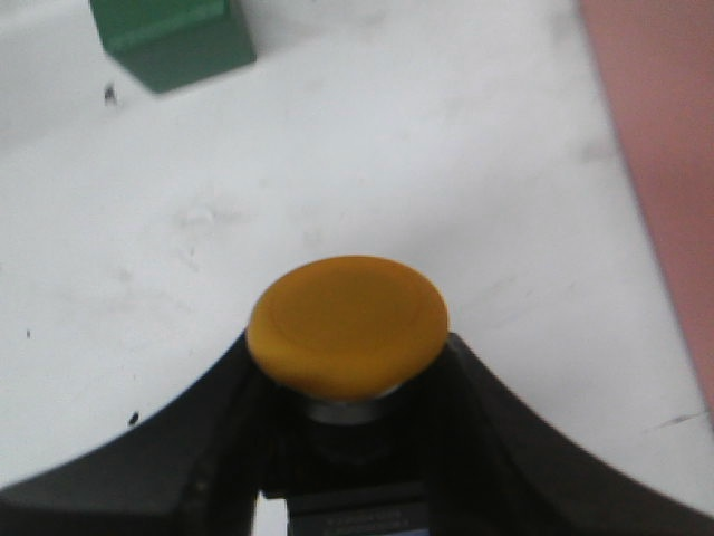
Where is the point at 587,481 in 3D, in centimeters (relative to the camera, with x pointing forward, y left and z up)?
(6.8, -2.8, -2.9)

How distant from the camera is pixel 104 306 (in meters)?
0.25

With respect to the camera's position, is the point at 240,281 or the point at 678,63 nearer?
the point at 678,63

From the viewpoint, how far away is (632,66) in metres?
0.21

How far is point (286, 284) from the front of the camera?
114 mm

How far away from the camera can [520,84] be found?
256mm

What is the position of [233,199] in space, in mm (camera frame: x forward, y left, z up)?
(253, 57, 20)

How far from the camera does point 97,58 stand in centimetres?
26.0

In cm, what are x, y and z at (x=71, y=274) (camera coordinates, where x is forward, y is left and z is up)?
(25.1, 13.0, -1.4)

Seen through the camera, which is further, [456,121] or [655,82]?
[456,121]

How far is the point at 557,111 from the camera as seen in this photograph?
0.835 ft

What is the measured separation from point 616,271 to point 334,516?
185 millimetres

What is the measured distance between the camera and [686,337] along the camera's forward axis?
0.23 metres

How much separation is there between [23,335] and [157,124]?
0.369 feet

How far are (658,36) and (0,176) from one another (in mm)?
280

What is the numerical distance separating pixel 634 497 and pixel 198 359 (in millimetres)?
210

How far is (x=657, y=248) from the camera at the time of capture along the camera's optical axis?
23.7cm

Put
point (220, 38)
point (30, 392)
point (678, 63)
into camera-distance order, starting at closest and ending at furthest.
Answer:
point (678, 63) < point (220, 38) < point (30, 392)

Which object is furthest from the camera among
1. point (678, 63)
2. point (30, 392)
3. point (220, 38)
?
point (30, 392)

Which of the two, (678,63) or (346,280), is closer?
(346,280)

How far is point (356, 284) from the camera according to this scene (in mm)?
114

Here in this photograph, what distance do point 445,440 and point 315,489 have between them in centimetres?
3.2

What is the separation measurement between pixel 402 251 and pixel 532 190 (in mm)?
66
